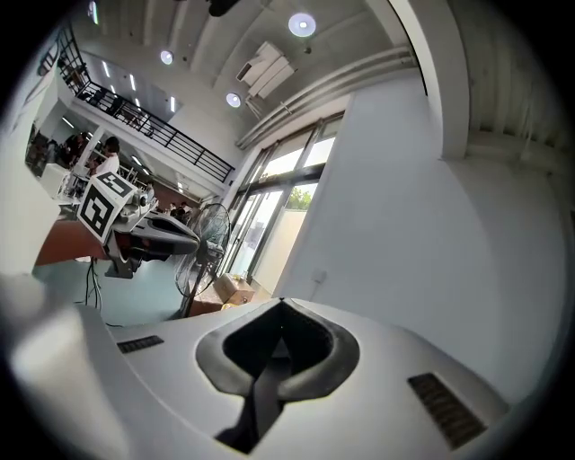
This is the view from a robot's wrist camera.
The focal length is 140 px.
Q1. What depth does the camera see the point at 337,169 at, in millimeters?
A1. 1286

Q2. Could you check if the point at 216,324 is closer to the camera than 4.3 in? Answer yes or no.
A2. yes

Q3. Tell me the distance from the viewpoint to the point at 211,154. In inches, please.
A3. 168.2

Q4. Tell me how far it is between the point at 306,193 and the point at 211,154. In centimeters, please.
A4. 443.8

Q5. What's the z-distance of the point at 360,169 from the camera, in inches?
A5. 43.0

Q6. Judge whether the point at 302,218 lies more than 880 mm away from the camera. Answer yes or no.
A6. yes

